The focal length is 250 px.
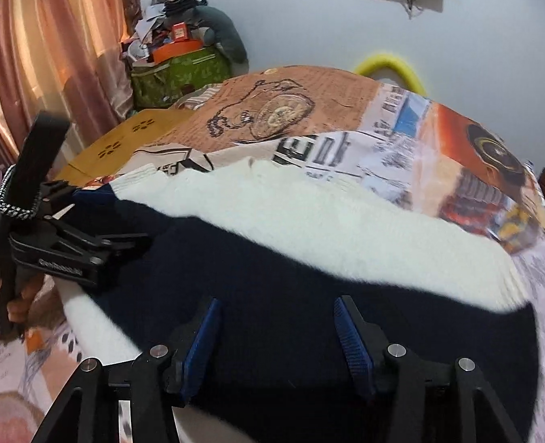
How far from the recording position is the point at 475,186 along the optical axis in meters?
0.184

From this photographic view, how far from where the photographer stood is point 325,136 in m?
0.303

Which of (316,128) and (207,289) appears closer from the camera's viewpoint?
(207,289)

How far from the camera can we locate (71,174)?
556 mm

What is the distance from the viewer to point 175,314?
12.8cm

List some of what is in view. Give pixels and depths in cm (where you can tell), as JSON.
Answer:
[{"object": "curtain", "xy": [41, 67]}, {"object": "white wall", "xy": [323, 19]}, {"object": "green bag", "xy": [178, 75], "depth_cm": 118.6}]

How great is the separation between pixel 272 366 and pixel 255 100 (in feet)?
1.776

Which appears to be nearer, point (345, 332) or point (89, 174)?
point (345, 332)

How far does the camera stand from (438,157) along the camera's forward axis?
0.237 meters

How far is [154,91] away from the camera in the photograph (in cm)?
133.0

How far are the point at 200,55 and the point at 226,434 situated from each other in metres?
1.635

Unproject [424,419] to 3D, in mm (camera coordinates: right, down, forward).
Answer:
(38, 48, 39)

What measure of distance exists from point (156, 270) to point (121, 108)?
175.1 centimetres

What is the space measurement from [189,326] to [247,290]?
0.153 feet

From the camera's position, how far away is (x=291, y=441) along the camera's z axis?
74 millimetres

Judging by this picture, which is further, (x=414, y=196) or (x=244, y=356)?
(x=414, y=196)

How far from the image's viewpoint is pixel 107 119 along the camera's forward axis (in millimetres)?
1293

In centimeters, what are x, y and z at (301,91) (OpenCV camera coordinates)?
(6.0, -28.0, 48.6)
